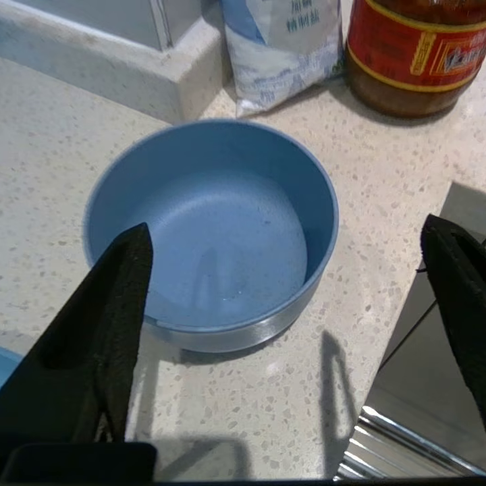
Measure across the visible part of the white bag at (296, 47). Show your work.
Physical size ≈ 7.6 cm
Opposite edges: (229, 58), (341, 41)
Size in the image = √((341 − 229)² + (58 − 41)²) = 113 px
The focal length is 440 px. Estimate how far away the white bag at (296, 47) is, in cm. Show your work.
Distance = focal length × physical size ÷ size in the image = 440 × 7.6 ÷ 113 = 29.6 cm
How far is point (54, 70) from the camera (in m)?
0.329
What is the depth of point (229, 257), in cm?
24.1
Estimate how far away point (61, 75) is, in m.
0.330
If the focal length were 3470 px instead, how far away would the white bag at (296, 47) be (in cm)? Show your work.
Distance = focal length × physical size ÷ size in the image = 3470 × 7.6 ÷ 113 = 233.4 cm
